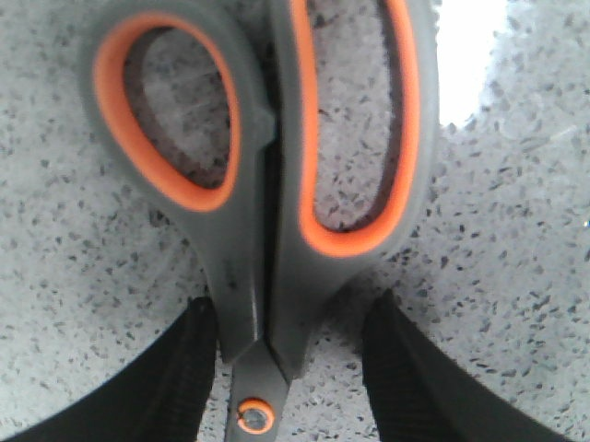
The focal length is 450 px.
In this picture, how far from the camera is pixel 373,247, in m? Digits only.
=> 0.106
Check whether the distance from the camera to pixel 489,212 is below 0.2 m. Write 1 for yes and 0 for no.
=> 1
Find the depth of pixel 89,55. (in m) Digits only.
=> 0.099
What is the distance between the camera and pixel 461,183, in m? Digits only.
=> 0.110
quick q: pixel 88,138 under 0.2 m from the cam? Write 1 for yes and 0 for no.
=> 1
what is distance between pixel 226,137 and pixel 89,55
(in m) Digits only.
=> 0.034
